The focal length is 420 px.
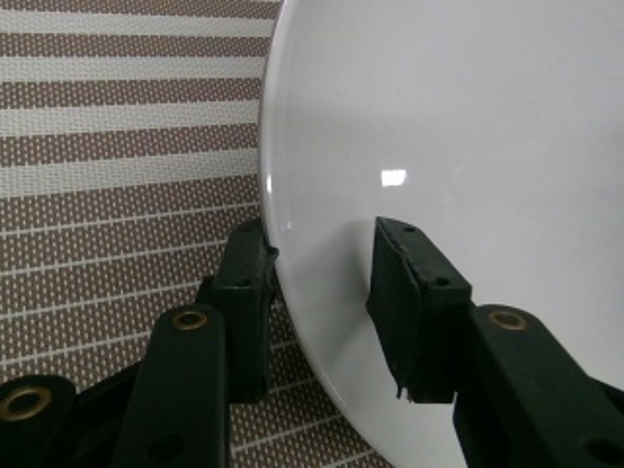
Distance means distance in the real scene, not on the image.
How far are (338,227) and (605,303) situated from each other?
0.108m

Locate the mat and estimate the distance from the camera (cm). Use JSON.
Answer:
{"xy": [51, 195], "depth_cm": 13.1}

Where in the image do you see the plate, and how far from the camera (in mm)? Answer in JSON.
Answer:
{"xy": [500, 147], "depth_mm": 142}

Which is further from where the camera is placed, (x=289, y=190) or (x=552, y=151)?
(x=552, y=151)

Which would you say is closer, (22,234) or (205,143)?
(22,234)

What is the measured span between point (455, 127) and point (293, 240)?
6.8 cm

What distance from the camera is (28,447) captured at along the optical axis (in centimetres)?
4.8

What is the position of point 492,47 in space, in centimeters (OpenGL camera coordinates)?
(5.8, 6.0, -13.9)

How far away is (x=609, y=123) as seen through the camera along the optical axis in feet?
0.512

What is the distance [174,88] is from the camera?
0.161 m

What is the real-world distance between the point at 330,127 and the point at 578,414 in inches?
3.18

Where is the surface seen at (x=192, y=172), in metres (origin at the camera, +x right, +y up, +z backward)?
(-0.043, 0.022, -0.150)

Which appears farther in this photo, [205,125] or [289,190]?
[205,125]

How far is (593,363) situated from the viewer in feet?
0.476

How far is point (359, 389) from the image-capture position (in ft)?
0.325

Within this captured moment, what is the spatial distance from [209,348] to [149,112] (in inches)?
4.66

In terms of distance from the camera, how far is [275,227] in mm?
100

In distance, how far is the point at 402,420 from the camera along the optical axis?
0.100m

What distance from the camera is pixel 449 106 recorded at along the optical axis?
0.435 feet
